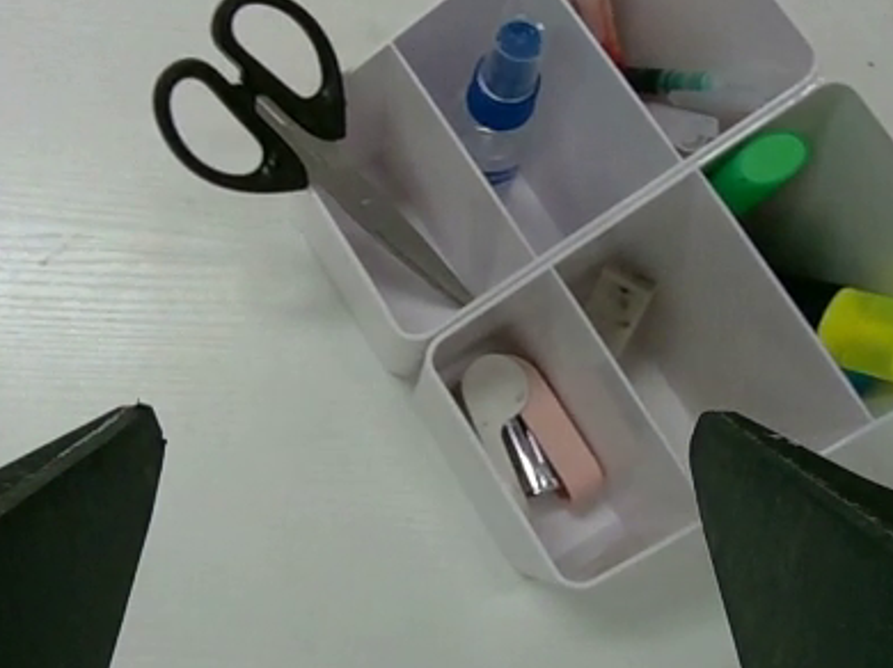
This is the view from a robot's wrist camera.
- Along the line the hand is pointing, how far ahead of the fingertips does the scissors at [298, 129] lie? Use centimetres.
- 16 centimetres
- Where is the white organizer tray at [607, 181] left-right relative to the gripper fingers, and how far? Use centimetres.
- 7 centimetres to the right
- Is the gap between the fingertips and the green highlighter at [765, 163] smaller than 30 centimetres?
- yes
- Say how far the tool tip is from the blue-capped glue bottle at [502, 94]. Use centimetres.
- 16 centimetres
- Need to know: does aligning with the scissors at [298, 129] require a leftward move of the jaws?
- yes
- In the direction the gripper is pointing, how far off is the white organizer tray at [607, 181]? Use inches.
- 7 inches
